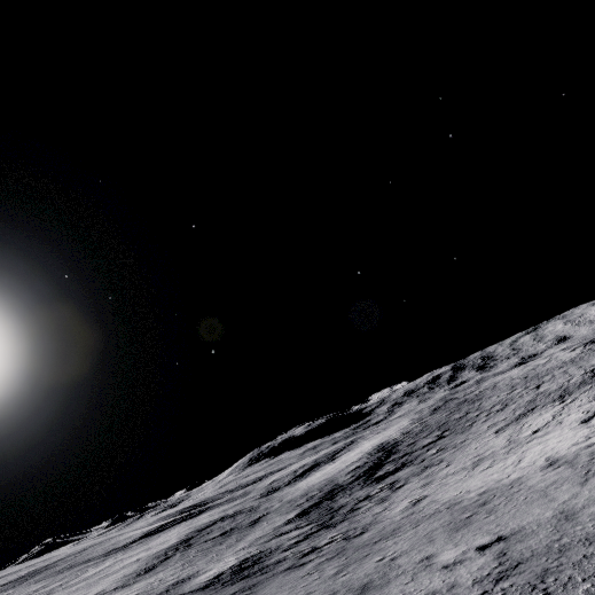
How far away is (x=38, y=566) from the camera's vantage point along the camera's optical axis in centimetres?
5285

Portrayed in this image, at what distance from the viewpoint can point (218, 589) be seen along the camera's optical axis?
14.8m

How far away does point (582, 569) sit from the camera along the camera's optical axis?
788 centimetres

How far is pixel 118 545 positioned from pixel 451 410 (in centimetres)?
4696

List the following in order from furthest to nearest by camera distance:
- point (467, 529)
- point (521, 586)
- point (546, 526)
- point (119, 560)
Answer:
point (119, 560) > point (467, 529) > point (546, 526) > point (521, 586)

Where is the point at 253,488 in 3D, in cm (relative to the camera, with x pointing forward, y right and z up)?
(5422, -686, -3006)

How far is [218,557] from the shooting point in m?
21.0

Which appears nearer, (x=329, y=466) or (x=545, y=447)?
(x=545, y=447)

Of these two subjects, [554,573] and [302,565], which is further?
[302,565]

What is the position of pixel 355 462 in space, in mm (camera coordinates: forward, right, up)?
(35457, 5681, -16642)

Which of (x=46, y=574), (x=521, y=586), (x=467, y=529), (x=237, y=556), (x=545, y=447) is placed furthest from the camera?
(x=46, y=574)

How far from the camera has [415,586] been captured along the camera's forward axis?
31.4ft

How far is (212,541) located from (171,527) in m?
25.8

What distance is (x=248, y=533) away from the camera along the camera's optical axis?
2502cm

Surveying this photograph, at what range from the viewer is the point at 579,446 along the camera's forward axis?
16.3m

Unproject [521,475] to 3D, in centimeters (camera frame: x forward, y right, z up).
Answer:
(1572, 952, -776)

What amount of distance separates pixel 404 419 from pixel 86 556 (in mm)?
48692

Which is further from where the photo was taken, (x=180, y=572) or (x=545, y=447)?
(x=180, y=572)

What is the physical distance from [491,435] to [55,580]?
47.0 meters

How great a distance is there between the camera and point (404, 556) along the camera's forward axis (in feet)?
38.9

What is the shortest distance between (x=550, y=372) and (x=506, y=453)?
73.8ft

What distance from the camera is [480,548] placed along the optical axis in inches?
410

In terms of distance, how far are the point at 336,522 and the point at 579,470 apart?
12.1 meters
